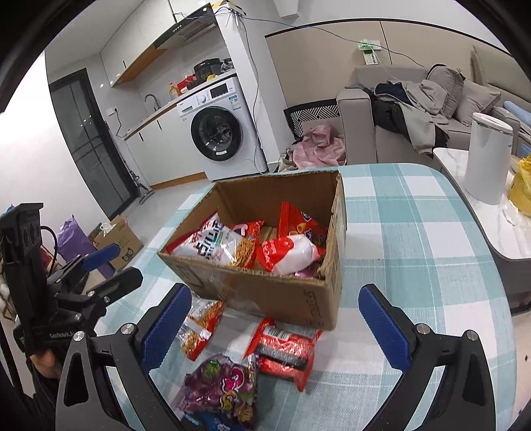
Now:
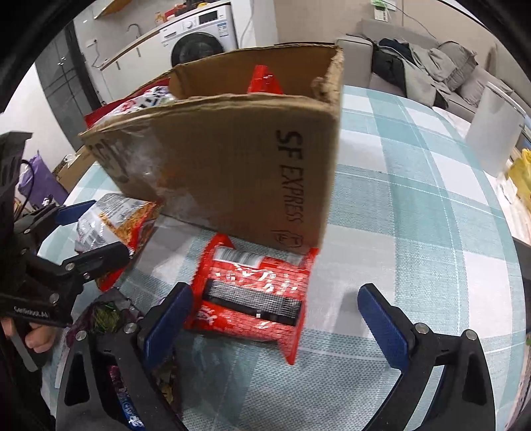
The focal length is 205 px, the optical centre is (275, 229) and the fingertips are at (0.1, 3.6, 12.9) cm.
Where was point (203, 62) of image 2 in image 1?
[238, 183]
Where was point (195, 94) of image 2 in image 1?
[238, 216]
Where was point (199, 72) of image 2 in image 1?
[236, 192]
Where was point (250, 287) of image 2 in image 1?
[282, 350]
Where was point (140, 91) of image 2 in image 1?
[201, 222]
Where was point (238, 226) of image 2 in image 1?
[280, 316]
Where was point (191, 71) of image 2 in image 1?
[229, 190]
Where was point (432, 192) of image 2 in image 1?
[420, 264]
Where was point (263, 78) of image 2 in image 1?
[288, 213]
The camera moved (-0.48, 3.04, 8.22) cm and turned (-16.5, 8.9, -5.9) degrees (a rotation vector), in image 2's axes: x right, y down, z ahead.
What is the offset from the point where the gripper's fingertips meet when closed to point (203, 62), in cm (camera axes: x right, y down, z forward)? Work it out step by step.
In image 1: (238, 183)
Lens distortion: too large to triangulate
Estimated depth ≈ 14.9 cm
Right of the camera ≈ -7.5 cm
Down from the camera ≈ -17.3 cm
Offset = (right, down, depth) − fingertips = (-7.5, -17.3, 14.9) − (0.1, 3.6, 12.9) = (-7.6, -20.9, 2.0) cm
Would closing now pinch that exact spot? no
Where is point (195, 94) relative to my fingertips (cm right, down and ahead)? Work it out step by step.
In image 1: (238, 216)
Lens distortion: too large to triangulate
Estimated depth ≈ 18.5 cm
Right of the camera ≈ -9.2 cm
Down from the camera ≈ -15.5 cm
Offset = (right, down, depth) − fingertips = (-9.2, -15.5, 18.5) − (0.1, 3.6, 12.9) = (-9.3, -19.1, 5.6) cm
Would closing now pinch that exact spot? no
